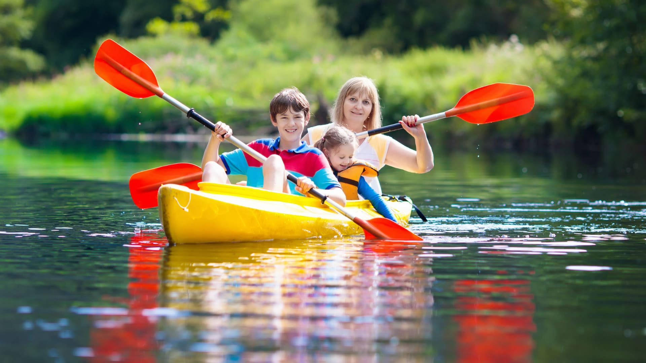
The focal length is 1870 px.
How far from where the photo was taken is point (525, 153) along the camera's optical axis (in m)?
35.5

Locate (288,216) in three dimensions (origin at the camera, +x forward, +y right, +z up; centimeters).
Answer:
(1097, -20, -21)

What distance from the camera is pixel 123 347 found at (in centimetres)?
571

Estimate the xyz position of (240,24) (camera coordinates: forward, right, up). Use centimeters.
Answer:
(6906, -305, 582)

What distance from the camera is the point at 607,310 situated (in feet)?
22.7

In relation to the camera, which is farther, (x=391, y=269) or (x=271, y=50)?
(x=271, y=50)

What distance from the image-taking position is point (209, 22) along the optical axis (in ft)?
250

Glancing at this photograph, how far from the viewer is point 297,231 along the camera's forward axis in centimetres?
1120

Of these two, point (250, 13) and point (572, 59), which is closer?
point (572, 59)

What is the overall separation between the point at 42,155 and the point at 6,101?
2188 cm

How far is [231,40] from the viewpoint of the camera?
60.2 meters

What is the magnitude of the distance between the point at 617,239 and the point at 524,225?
1604 millimetres

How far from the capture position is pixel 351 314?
6.65 meters

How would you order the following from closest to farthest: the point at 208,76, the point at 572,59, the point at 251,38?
the point at 572,59 < the point at 208,76 < the point at 251,38

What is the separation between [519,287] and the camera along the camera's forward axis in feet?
25.9

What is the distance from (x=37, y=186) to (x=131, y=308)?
488 inches

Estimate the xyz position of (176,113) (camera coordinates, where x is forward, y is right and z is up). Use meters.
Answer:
(47.37, -3.72, 1.73)

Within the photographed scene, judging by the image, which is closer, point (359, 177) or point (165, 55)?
point (359, 177)

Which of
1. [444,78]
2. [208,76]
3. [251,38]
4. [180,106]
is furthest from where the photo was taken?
[251,38]

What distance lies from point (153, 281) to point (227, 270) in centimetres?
76

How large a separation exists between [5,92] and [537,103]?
23.3 meters

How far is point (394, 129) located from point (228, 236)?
259 centimetres

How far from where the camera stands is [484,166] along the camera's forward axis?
27.3 m
